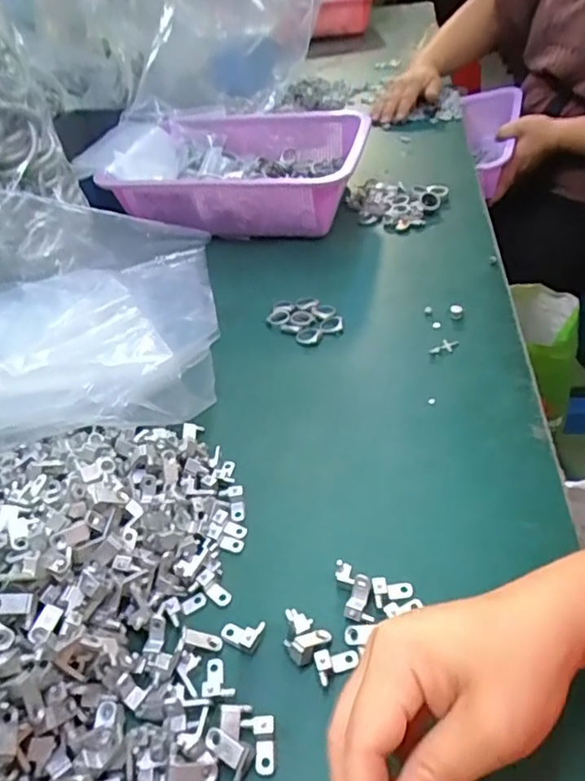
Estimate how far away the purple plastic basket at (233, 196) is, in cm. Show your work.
Edges: (95, 176), (352, 176)
Actual size ≈ 31.5 cm
Size in the image = 352 − 95 = 257 px
Focal length ≈ 590 px
Depth = focal length × actual size / size in the image = 590 × 31.5 / 257 = 72.3 cm
